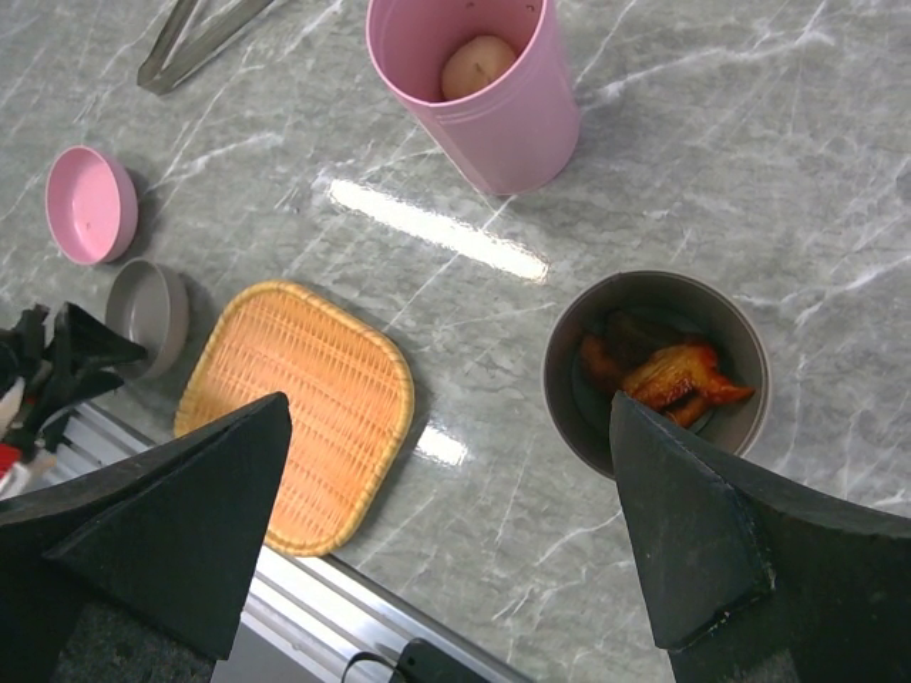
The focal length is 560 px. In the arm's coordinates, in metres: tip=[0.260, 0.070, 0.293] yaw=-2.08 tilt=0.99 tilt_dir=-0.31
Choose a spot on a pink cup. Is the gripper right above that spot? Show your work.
Pink cup: pixel (510, 135)
Spot straight below the gripper: (556, 395)
Gap right in the image ≈ -0.023 m
Gap up in the image ≈ 0.159 m
Image right, in the arm's axes = (cos(yaw), sin(yaw)) = (cos(-2.08), sin(-2.08)) = (-0.487, -0.873)
Image up, in the arm's axes = (-sin(yaw), cos(yaw)) = (0.873, -0.487)
Move = gap right · image right + gap up · image up = -0.023 · (-0.487, -0.873) + 0.159 · (0.873, -0.487) = (0.150, -0.057) m
Target = tip + move = (0.260, 0.070) + (0.150, -0.057) = (0.410, 0.013) m
Distance to move = √(0.150² + (-0.057)²) = 0.160 m
Lined up (within 0.02 m)? 0.160 ≥ 0.02, so no
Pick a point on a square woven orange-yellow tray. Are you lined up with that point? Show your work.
Square woven orange-yellow tray: pixel (279, 337)
Spot straight below the gripper: (556, 395)
Gap right in the image ≈ -0.247 m
Gap up in the image ≈ 0.046 m
Image right, in the arm's axes = (cos(yaw), sin(yaw)) = (cos(-2.08), sin(-2.08)) = (-0.487, -0.873)
Image up, in the arm's axes = (-sin(yaw), cos(yaw)) = (0.873, -0.487)
Move = gap right · image right + gap up · image up = -0.247 · (-0.487, -0.873) + 0.046 · (0.873, -0.487) = (0.160, 0.193) m
Target = tip + move = (0.260, 0.070) + (0.160, 0.193) = (0.420, 0.263) m
Distance to move = √(0.160² + 0.193²) = 0.251 m
Lined up (within 0.02 m)? 0.251 ≥ 0.02, so no
